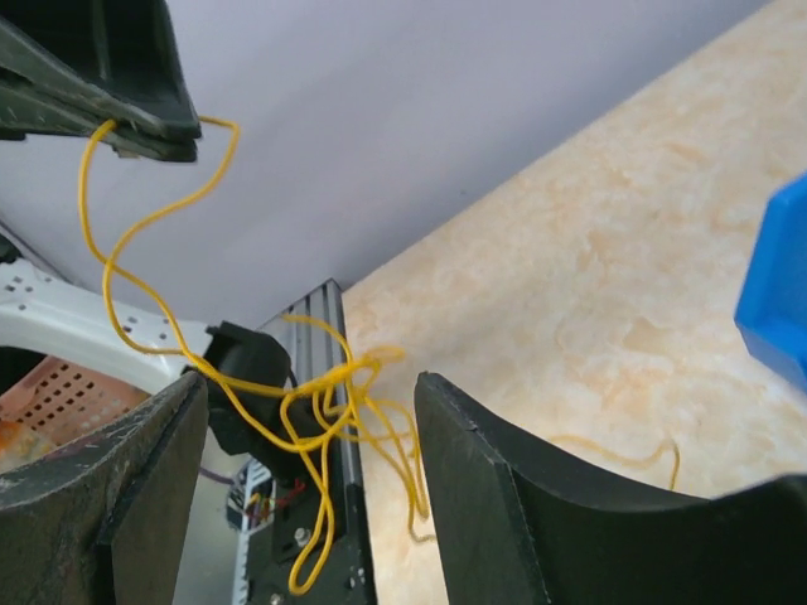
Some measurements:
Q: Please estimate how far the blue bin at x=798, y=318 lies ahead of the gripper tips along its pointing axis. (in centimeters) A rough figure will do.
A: Along where the gripper points, the separation between its tips and the blue bin at x=798, y=318 is 9 centimeters.
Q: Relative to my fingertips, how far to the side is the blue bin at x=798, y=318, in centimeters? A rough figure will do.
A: The off-center distance of the blue bin at x=798, y=318 from the gripper centerline is 24 centimeters to the right.
